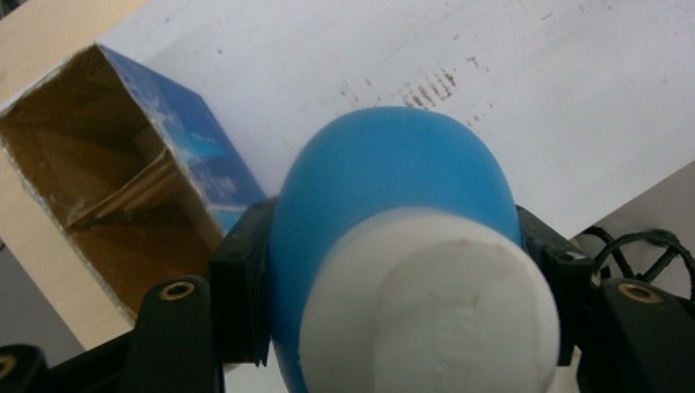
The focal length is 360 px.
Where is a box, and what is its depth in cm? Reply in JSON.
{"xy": [127, 159], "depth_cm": 38.3}
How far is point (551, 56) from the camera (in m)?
0.408
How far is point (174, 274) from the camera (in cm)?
34.1
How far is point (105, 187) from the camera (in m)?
0.325
